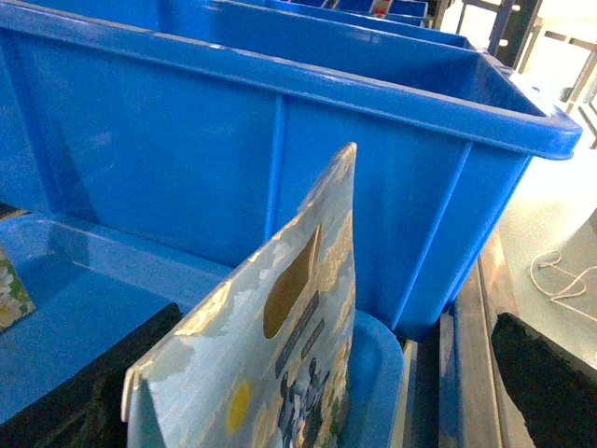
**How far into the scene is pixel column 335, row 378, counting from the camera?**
17.8 centimetres.

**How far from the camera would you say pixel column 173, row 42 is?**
19.7 centimetres.

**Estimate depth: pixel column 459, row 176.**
19.4 centimetres.

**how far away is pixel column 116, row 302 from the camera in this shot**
27.2 centimetres.

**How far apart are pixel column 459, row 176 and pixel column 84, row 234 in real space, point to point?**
27.2 centimetres.

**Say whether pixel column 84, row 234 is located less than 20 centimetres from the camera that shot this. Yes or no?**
No.

